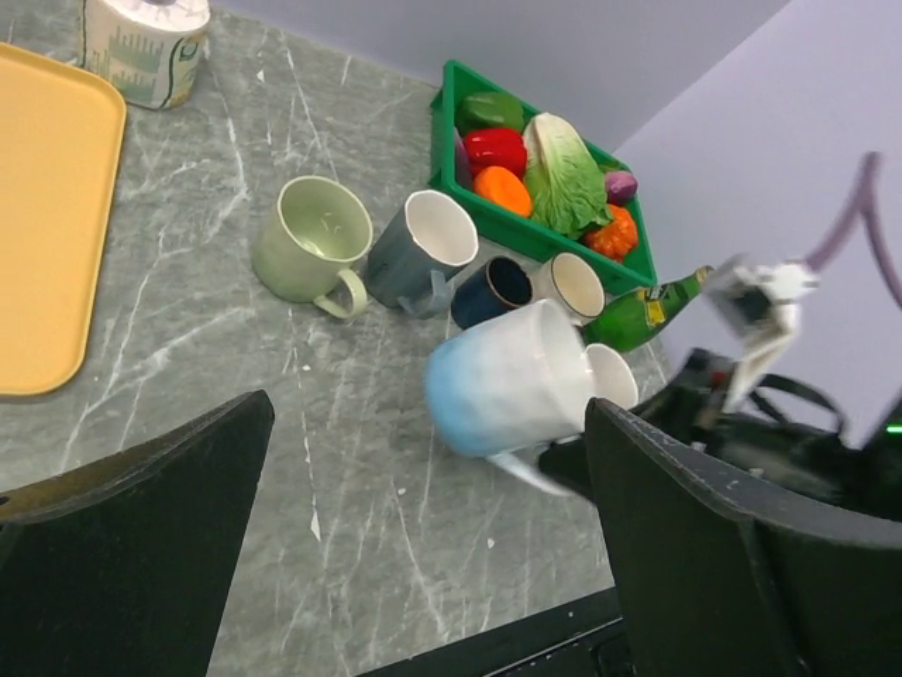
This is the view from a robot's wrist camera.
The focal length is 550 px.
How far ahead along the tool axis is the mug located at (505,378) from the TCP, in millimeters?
109
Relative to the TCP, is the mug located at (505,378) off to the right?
yes
